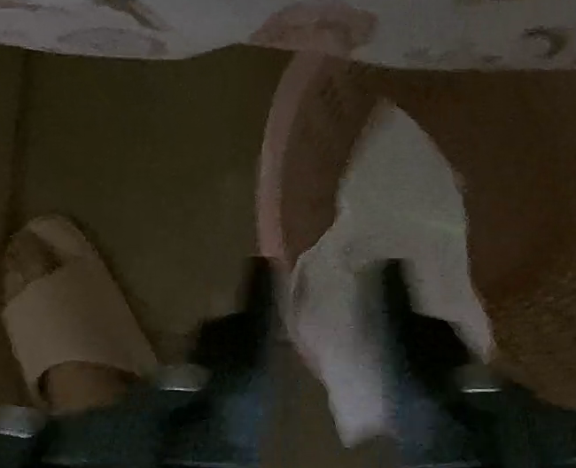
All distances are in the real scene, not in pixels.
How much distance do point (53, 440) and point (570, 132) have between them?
383 millimetres

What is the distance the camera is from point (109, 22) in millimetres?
90

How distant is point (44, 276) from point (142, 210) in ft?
0.325

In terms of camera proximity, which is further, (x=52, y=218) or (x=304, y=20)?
(x=52, y=218)

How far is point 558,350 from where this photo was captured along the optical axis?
0.943 feet

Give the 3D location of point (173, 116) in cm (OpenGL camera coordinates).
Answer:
(-9.5, 9.4, -43.1)

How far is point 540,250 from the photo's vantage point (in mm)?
392

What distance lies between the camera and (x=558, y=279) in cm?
36.0

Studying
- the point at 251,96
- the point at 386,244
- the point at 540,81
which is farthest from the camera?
the point at 251,96

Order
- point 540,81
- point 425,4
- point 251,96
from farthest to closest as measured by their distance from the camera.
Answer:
point 251,96
point 540,81
point 425,4

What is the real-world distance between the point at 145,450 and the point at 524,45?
0.111 m

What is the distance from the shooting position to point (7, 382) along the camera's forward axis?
426mm

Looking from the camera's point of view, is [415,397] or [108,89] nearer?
[415,397]

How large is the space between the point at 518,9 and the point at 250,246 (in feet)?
1.175

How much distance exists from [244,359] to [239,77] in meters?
0.356

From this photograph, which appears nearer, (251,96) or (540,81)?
(540,81)

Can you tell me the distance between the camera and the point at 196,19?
0.089 metres

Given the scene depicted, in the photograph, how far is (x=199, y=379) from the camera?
0.093 m

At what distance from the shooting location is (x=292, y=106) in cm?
21.1

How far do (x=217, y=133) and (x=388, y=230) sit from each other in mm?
321

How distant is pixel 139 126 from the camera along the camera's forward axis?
435mm

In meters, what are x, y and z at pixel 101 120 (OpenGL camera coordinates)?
(-0.160, 0.091, -0.438)

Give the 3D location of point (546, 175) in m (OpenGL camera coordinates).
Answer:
(0.199, 0.039, -0.385)
